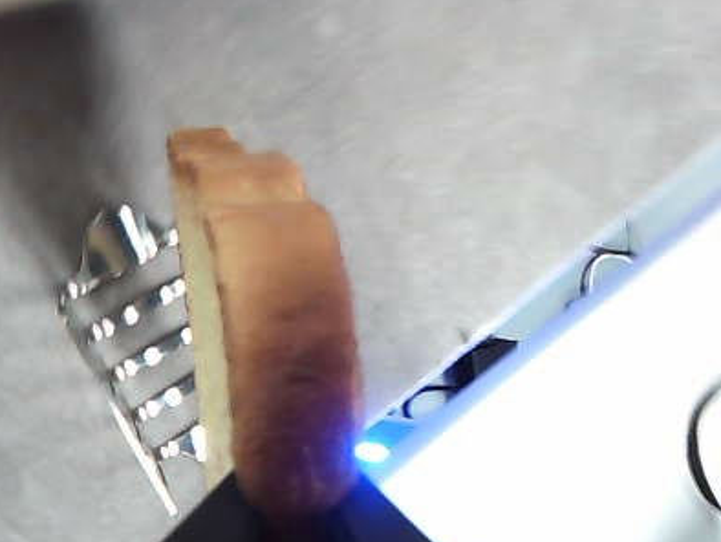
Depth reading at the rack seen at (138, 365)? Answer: 12.8 in
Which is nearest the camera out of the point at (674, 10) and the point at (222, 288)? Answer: The point at (222, 288)
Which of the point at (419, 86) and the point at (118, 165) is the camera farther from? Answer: The point at (419, 86)
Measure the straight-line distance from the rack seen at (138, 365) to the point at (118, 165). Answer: 3.1 in
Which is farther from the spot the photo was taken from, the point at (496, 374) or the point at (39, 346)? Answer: The point at (496, 374)
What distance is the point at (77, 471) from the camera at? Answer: 12.4 in
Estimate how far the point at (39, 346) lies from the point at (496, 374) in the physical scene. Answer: 8.8 in
